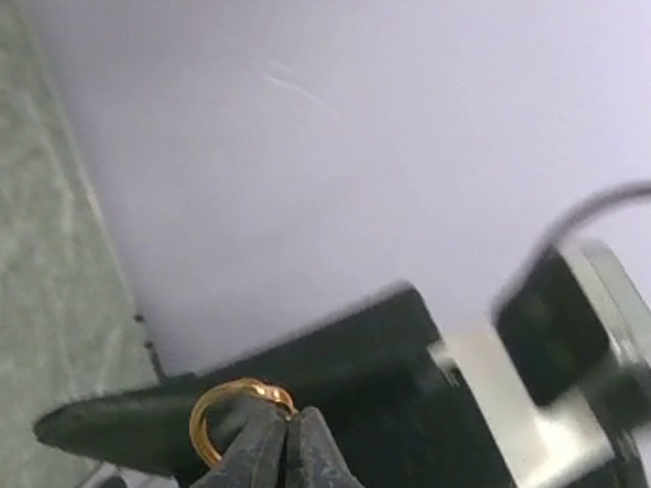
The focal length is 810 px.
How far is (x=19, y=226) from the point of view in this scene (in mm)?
645

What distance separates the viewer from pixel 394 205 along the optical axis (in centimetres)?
75.2

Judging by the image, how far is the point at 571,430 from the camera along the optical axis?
253mm

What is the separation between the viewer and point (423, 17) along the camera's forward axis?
27.82 inches

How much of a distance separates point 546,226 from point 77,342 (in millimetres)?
423

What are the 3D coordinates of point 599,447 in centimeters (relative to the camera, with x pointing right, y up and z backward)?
(8.8, -6.5, -25.4)

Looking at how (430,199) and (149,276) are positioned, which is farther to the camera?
(149,276)

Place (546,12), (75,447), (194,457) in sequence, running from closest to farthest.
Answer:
(75,447), (194,457), (546,12)

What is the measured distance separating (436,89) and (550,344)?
0.492 m

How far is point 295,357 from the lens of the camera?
0.243 m

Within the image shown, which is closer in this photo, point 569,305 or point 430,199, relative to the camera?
point 569,305

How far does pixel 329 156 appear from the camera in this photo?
0.754 m

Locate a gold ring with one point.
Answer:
(239,389)

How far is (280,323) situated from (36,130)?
0.940 feet

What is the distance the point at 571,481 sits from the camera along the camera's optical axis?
0.289m

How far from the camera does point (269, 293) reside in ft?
2.622

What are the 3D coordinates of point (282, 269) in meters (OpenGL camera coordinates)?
(-0.042, -0.026, -0.790)

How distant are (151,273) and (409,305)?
60.1 centimetres
